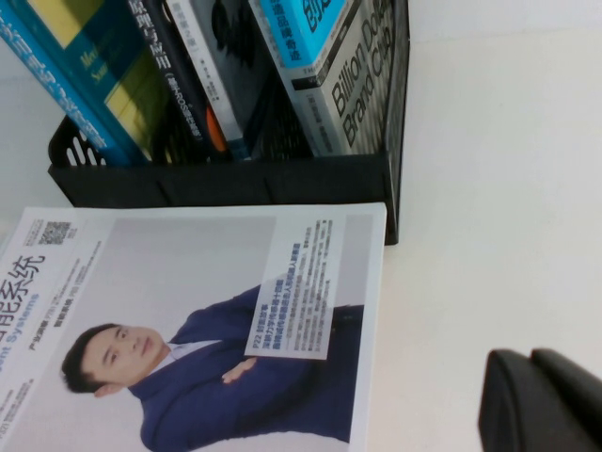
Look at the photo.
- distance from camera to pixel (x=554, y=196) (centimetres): 43.2
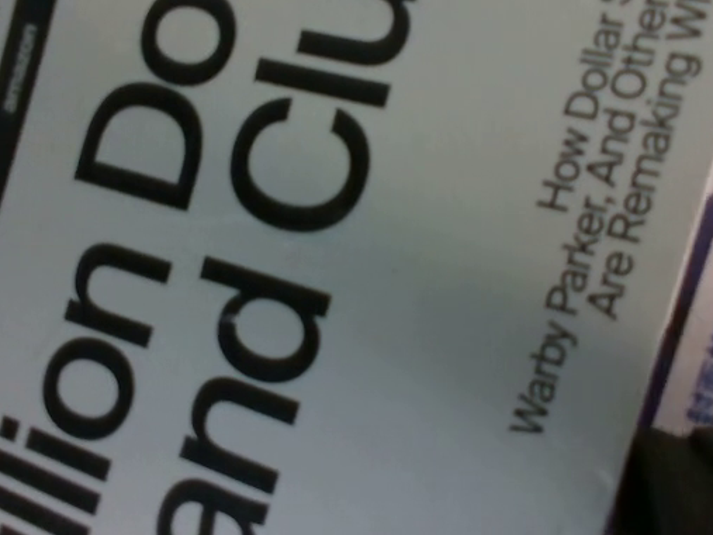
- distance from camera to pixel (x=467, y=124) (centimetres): 11.3
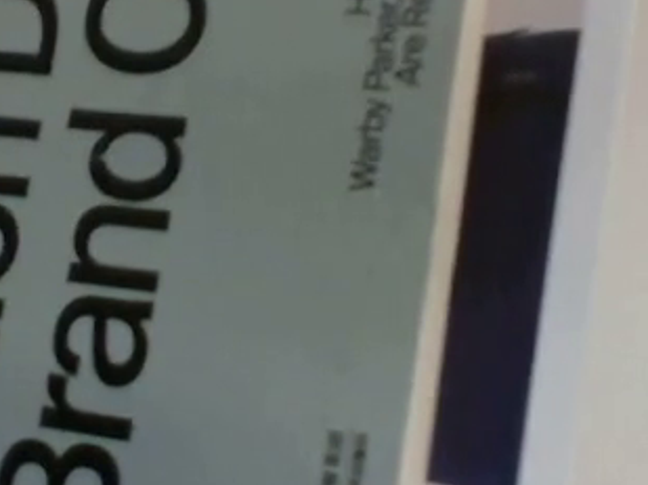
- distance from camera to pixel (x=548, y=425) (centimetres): 21.5
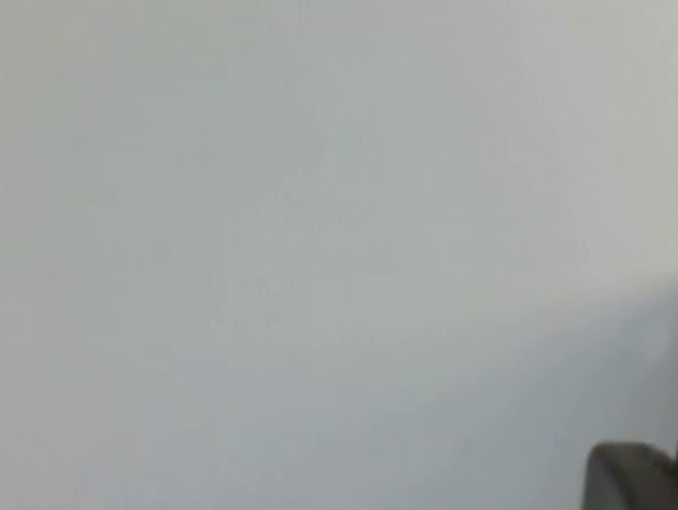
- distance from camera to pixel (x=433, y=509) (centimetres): 60.1
